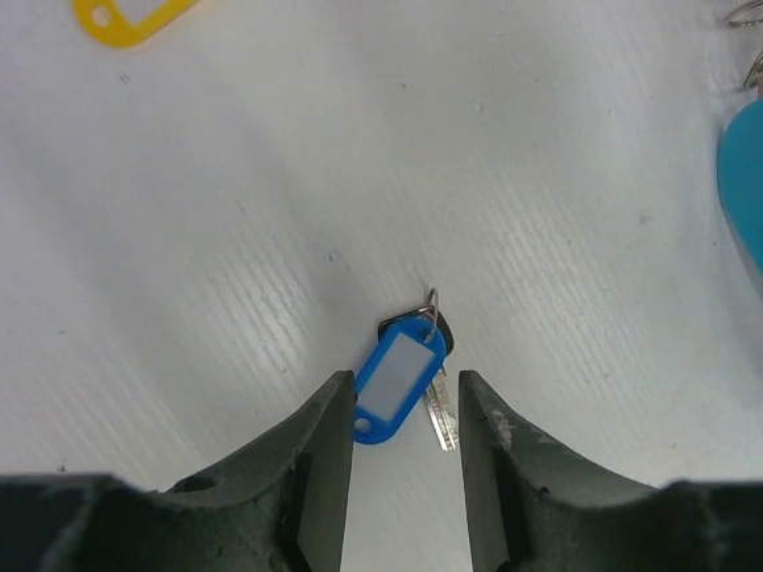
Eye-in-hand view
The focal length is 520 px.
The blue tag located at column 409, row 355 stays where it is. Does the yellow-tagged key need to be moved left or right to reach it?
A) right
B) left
A) right
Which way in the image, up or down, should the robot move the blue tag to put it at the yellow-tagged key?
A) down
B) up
B) up
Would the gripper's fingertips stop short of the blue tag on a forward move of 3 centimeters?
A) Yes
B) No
B) No
